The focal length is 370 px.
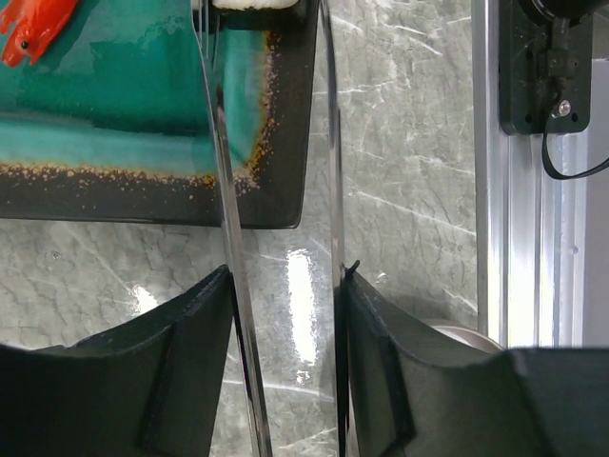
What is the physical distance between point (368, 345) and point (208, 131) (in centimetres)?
14.1

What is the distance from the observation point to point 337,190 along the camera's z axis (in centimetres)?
22.1

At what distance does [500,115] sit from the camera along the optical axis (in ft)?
0.813

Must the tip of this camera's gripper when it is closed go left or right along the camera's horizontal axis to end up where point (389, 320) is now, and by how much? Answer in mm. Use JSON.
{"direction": "right", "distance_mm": 27}

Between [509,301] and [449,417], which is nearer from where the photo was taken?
[449,417]

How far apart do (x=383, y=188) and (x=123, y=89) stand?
0.151 metres

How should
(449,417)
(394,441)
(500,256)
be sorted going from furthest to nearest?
(500,256)
(394,441)
(449,417)

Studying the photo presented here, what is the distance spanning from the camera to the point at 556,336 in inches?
11.09

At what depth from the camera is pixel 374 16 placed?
0.713ft

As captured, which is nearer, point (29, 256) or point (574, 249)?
point (29, 256)

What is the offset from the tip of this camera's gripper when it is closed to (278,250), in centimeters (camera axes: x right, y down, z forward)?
(-0.8, -0.6, 6.6)

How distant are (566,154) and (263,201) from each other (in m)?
0.229

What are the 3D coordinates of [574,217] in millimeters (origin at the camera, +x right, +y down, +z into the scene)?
(202, -10, 275)

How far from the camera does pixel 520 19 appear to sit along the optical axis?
23.6 cm

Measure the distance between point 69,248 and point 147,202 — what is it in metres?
0.051

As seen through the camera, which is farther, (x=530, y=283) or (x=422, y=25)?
(x=530, y=283)

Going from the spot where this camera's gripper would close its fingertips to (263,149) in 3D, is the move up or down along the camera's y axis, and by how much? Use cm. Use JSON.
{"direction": "up", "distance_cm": 5.9}

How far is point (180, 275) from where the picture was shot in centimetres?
20.1

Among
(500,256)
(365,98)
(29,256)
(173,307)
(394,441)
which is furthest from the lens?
(500,256)

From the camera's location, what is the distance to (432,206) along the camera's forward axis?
9.49 inches

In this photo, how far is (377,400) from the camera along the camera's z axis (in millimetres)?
76

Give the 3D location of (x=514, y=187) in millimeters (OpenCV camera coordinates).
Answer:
(147, -30, 257)

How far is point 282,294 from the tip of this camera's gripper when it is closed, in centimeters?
7.2

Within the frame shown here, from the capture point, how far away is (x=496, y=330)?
266 mm

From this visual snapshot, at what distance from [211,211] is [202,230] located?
0.081 ft

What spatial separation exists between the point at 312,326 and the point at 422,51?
7.15 inches

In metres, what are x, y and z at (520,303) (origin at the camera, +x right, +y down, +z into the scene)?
(0.158, 0.053, 0.269)
